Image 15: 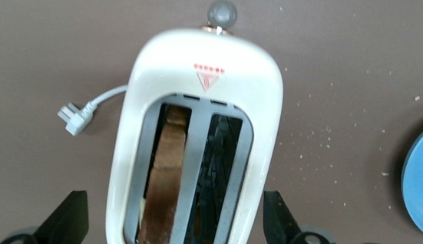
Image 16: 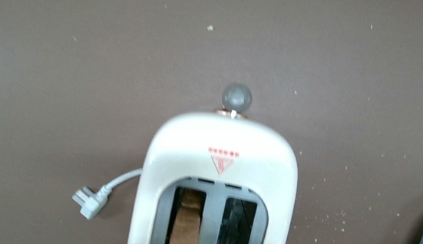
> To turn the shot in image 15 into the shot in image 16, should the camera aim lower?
no
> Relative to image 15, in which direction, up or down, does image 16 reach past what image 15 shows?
up
